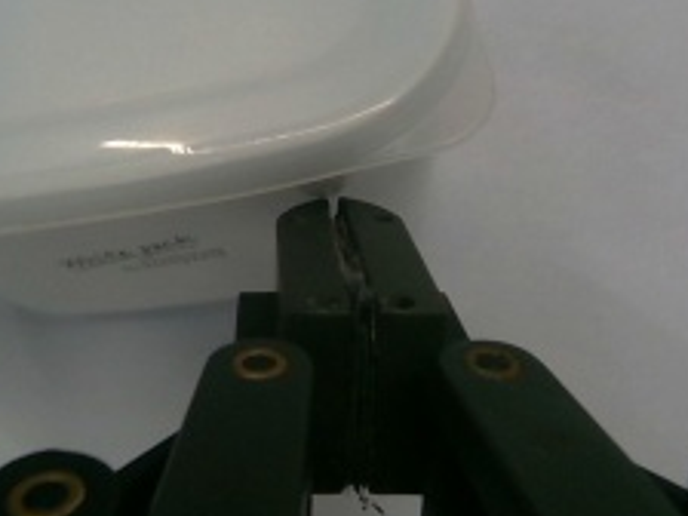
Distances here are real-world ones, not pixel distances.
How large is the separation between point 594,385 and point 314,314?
9.2 centimetres

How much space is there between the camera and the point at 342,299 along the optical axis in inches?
3.26

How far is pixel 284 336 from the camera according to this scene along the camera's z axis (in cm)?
8.1

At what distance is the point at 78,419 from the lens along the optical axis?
0.505 feet

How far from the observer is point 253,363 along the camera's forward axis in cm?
7.5

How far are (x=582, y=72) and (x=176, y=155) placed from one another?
0.128 m

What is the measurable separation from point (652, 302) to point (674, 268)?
0.010 metres

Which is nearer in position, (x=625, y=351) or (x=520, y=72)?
(x=625, y=351)

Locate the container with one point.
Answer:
[124,35]

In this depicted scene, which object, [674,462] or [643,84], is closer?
[674,462]

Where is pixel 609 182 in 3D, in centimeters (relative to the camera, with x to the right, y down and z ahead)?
(6.3, -1.8, 16.7)

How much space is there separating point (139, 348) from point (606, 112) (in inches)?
5.15

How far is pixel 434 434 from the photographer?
0.077 m

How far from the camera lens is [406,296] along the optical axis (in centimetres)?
8.3

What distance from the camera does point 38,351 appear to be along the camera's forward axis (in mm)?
160

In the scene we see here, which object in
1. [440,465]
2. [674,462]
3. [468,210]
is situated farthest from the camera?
[468,210]

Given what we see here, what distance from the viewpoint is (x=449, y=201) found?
6.59 inches

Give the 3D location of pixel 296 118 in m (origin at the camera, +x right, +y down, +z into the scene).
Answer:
(-0.007, -0.019, 0.092)
